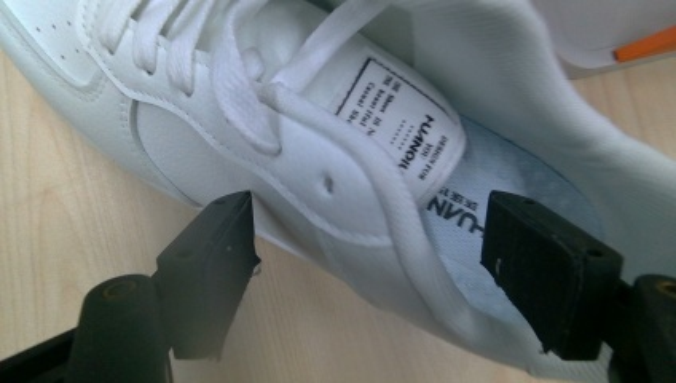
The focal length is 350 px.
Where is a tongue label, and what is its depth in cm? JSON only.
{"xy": [388, 107], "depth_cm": 11.8}
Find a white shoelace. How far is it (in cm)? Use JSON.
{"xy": [239, 91], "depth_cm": 10.2}
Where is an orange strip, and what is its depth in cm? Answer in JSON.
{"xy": [657, 43], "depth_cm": 16.6}
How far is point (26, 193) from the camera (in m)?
0.160
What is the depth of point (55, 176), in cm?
16.2
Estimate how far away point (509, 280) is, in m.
0.089
